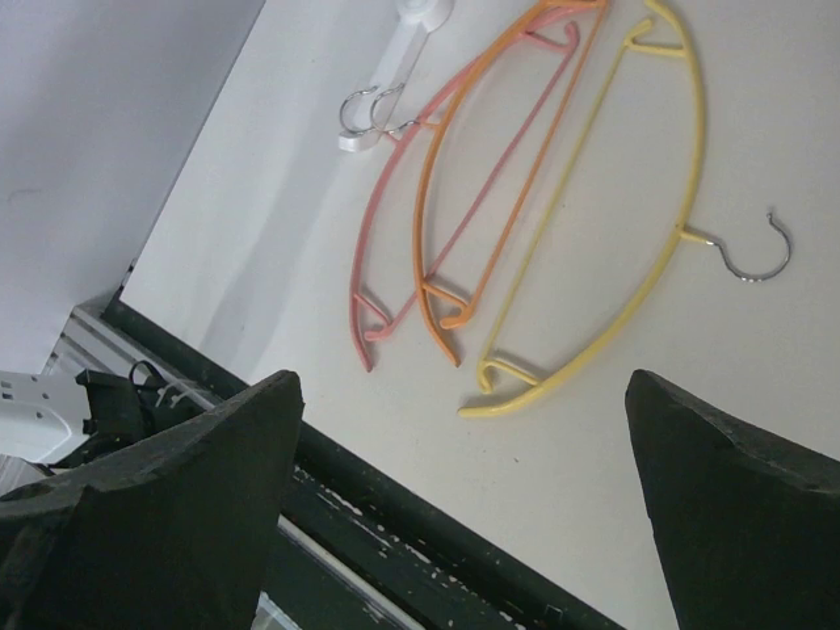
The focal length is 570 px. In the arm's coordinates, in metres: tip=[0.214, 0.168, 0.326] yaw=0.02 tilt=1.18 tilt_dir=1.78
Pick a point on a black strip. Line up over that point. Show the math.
Black strip: pixel (436, 524)
Going straight down, the gripper lands at: (644, 429)
Offset right in the picture ≈ -0.183 m
Offset up in the picture ≈ -0.077 m
Picture right, in the arm's axes = (cos(yaw), sin(yaw)) = (cos(0.02), sin(0.02)) = (1.000, 0.020)
Picture up, in the arm's axes = (-sin(yaw), cos(yaw)) = (-0.020, 1.000)
Move = offset right × picture right + offset up × picture up = -0.183 × (1.000, 0.020) + (-0.077) × (-0.020, 1.000) = (-0.181, -0.081) m
Goal = tip + move = (0.214, 0.168) + (-0.181, -0.081) = (0.033, 0.087) m
Length of the move = √((-0.181)² + (-0.081)²) = 0.198 m
Lined up before the move (within 0.02 m)? 0.198 ≥ 0.02, so no
